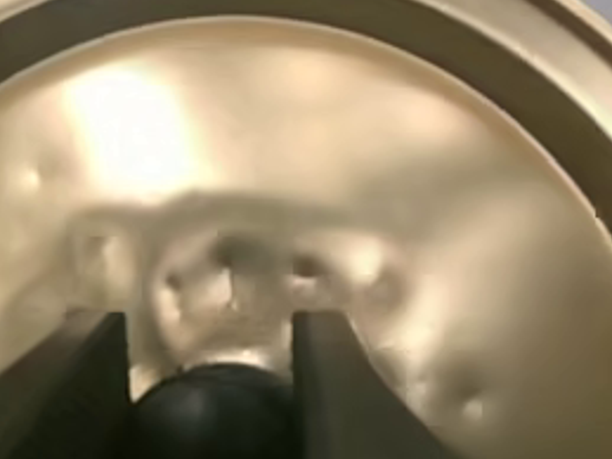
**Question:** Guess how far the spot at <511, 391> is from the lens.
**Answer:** Around 13.7 cm.

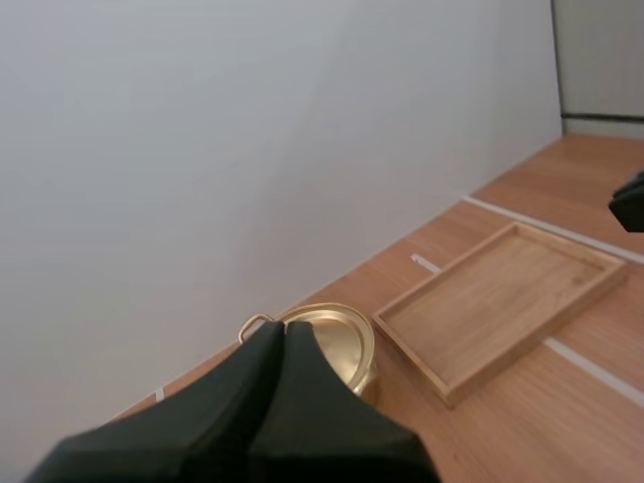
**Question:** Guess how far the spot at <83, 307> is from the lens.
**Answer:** Around 51.1 cm.

